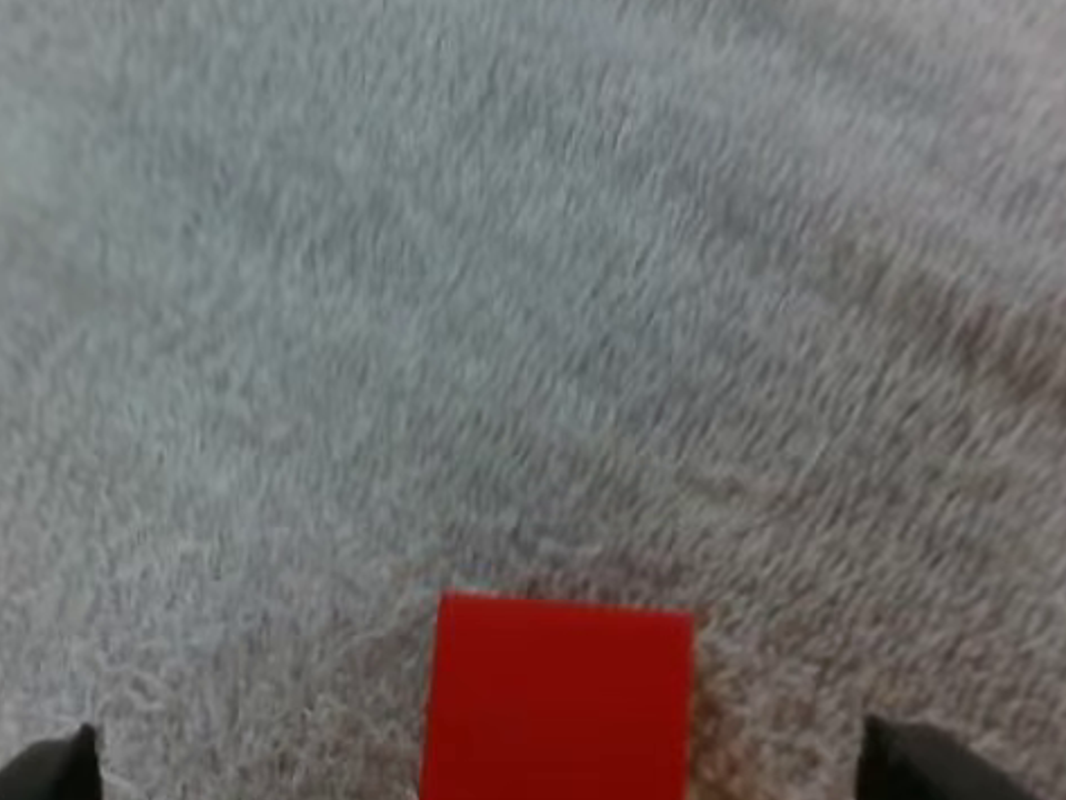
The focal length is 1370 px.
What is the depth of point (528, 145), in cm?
26.8
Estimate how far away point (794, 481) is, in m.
0.24
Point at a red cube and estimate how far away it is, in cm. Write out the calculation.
Position in the image: (555, 744)
Edge pixels: (426, 724), (686, 749)
Size in the image = sqrt((686 - 426)^2 + (749 - 724)^2) = 261 px
Physical size: about 3.7 cm
Depth = focal length * physical size / size in the image = 1370 * 3.7 / 261 = 19.4 cm
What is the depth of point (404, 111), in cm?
27.4
